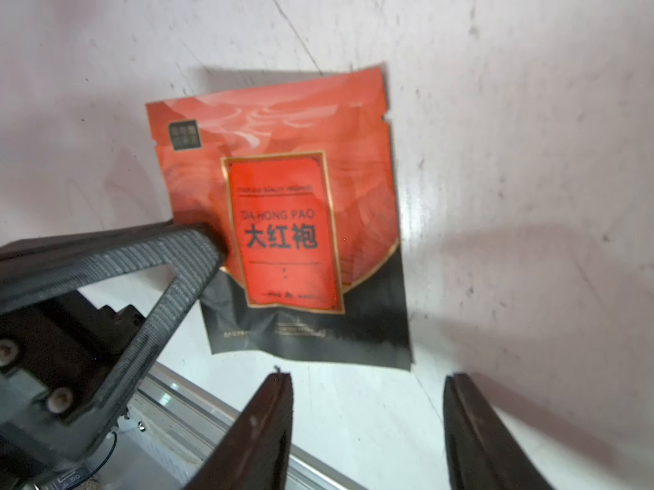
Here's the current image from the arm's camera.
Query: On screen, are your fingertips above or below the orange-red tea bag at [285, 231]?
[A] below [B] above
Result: [A]
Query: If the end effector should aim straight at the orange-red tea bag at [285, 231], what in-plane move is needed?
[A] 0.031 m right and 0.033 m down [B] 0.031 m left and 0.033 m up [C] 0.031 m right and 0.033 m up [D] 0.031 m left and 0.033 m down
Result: [B]
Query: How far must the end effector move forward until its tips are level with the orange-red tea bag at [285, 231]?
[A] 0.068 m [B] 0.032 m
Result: [B]
